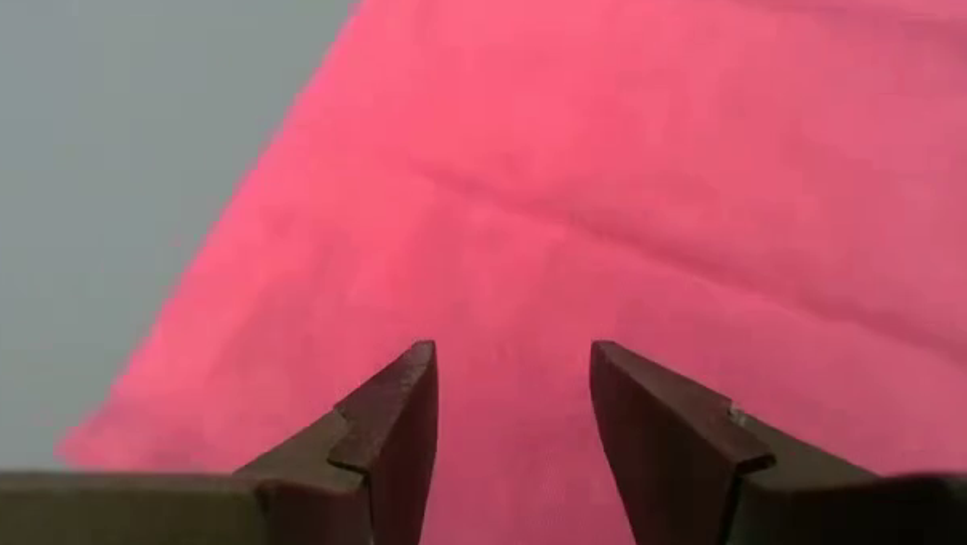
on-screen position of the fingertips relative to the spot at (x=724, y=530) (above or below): above
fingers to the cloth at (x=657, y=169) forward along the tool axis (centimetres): 7.3
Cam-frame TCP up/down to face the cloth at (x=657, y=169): up
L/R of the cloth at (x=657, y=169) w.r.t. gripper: right
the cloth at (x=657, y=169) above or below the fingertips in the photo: above
